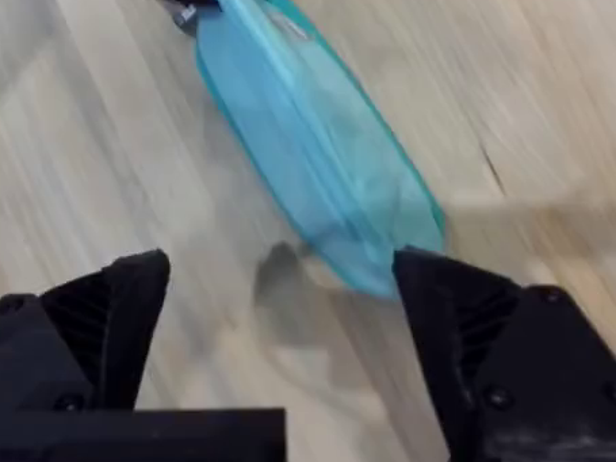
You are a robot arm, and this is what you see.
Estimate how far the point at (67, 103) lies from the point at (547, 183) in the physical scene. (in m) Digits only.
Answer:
0.355
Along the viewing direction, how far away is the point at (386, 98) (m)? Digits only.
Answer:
0.335
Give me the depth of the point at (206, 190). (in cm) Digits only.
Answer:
36.4
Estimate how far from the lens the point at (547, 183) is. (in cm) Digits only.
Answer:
32.0
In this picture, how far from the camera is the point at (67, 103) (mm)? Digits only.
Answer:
383
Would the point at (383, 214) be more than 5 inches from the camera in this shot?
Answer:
yep
